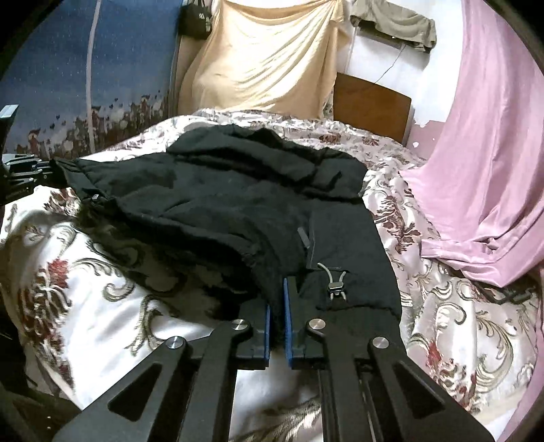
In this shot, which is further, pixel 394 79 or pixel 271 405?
pixel 394 79

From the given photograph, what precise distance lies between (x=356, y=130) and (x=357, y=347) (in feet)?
5.82

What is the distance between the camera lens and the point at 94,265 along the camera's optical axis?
12.9 centimetres

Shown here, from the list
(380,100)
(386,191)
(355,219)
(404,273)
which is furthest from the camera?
(380,100)

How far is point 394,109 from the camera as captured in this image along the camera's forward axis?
55.09 inches

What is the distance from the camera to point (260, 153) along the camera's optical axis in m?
0.42

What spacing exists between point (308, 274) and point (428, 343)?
138 millimetres

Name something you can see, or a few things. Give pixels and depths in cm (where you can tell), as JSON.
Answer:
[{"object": "pink cloth", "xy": [486, 170]}, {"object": "yellow cloth", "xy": [272, 54], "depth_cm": 122.2}, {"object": "wooden headboard", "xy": [371, 105], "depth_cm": 144.9}, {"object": "drawcord toggle", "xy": [336, 288], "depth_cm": 17.4}]

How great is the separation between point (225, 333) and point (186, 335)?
0.08m

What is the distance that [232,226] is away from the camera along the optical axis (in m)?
0.13

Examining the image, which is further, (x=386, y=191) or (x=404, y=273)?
(x=386, y=191)

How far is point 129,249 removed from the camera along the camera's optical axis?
0.16m

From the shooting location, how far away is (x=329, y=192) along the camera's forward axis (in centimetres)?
41.8

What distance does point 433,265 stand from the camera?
314mm

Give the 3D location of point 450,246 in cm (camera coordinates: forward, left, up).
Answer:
(30.5, -35.3, -3.3)

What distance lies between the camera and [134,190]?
0.25 metres

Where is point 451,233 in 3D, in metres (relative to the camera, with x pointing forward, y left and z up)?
(0.399, -0.465, -0.009)

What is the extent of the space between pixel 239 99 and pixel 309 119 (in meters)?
0.60
